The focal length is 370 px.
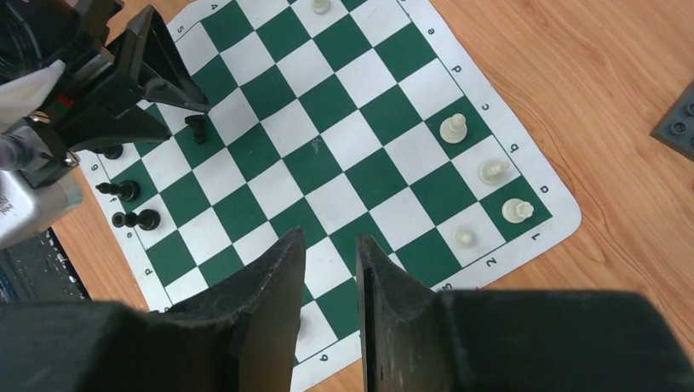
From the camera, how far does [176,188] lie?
31.6 cm

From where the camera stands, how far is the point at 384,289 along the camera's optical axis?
3.38 inches

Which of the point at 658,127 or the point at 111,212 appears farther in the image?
the point at 111,212

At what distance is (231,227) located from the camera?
1.001ft

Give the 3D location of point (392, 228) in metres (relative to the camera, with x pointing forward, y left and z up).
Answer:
(0.283, -0.035, -0.025)

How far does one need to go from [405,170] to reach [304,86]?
109mm

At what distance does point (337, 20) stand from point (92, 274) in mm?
312

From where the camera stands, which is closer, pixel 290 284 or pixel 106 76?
pixel 290 284

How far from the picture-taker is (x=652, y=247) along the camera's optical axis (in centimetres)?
25.4

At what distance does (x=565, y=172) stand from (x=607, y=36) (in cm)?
10.5

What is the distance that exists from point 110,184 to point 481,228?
0.978 ft

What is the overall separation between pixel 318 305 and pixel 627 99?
275mm

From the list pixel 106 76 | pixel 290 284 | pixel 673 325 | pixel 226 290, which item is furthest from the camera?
pixel 673 325

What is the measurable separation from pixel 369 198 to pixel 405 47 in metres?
0.124

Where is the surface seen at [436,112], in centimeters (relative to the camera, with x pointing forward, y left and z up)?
(28.4, -6.9, 6.5)

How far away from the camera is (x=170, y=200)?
316 millimetres

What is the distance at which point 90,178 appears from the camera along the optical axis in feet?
1.087

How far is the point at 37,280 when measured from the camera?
335mm

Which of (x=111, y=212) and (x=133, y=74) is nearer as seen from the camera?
(x=133, y=74)

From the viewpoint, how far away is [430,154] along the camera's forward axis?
0.927 feet

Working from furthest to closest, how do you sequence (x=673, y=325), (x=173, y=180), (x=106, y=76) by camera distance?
(x=173, y=180), (x=673, y=325), (x=106, y=76)

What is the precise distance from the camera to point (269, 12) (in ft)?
1.027

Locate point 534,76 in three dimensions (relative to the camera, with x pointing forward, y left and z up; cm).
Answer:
(27.4, -14.1, 9.0)
